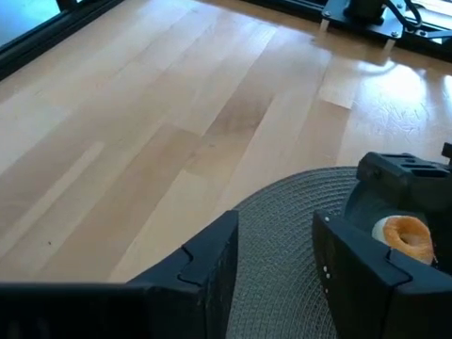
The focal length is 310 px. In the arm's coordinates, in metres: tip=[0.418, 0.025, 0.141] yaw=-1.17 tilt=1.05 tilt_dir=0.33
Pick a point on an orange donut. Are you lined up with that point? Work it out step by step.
Orange donut: at (400, 230)
Going straight down, the gripper lands at: (239, 325)
Error right in the picture ≈ 0.128 m
Error up in the picture ≈ 0.069 m
Picture right, in the arm's axes = (cos(yaw), sin(yaw)) = (cos(-1.17), sin(-1.17)) = (0.390, -0.921)
Picture up, in the arm's axes = (-sin(yaw), cos(yaw)) = (0.921, 0.390)
Move = error right × picture right + error up × picture up = 0.128 × (0.390, -0.921) + 0.069 × (0.921, 0.390) = (0.113, -0.091) m
Target = tip + move = (0.418, 0.025) + (0.113, -0.091) = (0.531, -0.066) m
Distance to move = √(0.113² + (-0.091)²) = 0.145 m
Lined up (within 0.02 m)? 0.145 ≥ 0.02, so no
